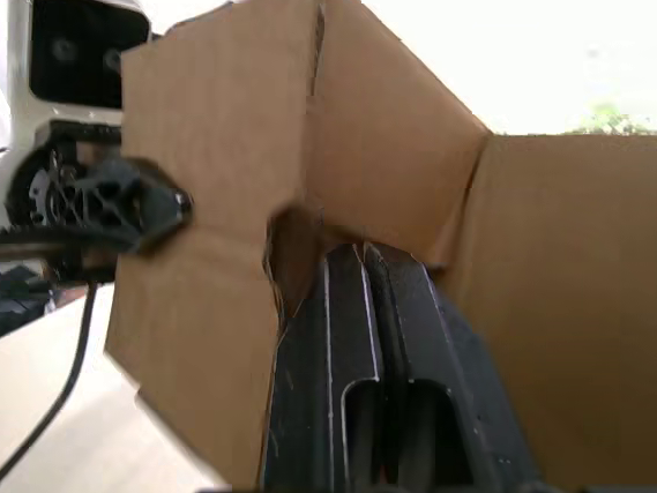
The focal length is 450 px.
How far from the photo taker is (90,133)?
0.155m

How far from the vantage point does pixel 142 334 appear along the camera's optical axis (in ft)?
0.424

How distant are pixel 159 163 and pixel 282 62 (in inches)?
2.10

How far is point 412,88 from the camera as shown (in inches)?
3.96

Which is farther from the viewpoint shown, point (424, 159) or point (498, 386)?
point (424, 159)

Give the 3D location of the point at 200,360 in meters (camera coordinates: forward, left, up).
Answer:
(0.109, 0.031, -0.028)

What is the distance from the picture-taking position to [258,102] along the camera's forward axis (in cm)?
8.7

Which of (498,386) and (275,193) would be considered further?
(275,193)

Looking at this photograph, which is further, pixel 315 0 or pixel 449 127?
pixel 449 127

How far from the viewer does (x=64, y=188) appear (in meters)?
0.145

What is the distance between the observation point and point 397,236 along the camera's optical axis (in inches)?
4.14

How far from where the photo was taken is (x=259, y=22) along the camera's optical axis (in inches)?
3.32

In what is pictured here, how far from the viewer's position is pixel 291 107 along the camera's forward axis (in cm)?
8.1

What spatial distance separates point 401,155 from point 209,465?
0.283 ft

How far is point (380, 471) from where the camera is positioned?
65mm

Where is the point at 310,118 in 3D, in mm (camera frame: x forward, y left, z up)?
(82, 3, 23)

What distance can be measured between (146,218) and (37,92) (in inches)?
3.01

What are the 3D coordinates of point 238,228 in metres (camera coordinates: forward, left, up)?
(0.096, 0.019, 0.004)

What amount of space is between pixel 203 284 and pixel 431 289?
0.057m

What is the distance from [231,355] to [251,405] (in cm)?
1.2
